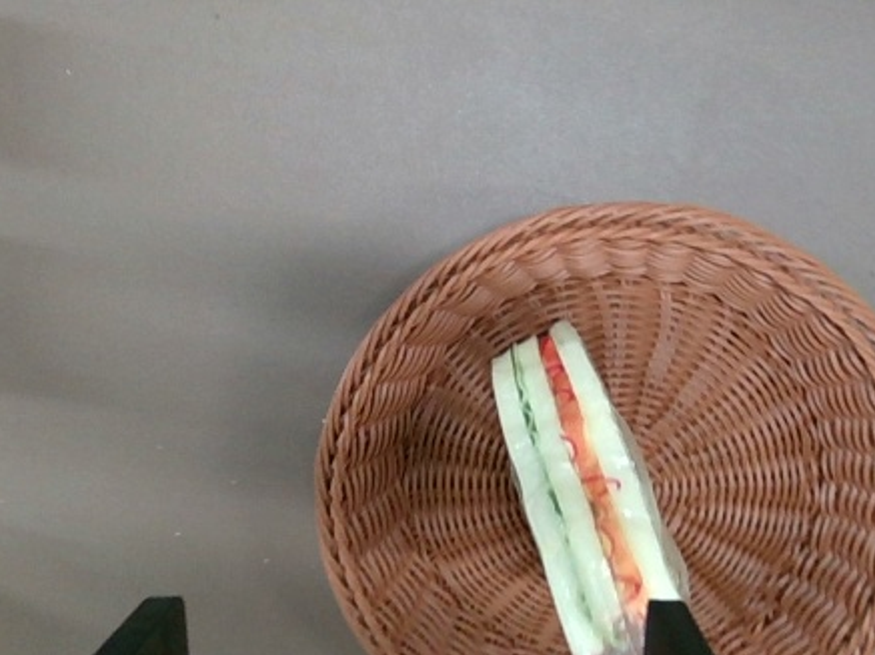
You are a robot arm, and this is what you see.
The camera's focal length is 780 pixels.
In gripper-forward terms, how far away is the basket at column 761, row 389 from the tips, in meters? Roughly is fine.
Still 0.23 m.

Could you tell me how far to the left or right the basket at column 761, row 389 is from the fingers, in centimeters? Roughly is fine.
I'd say 16 cm right.

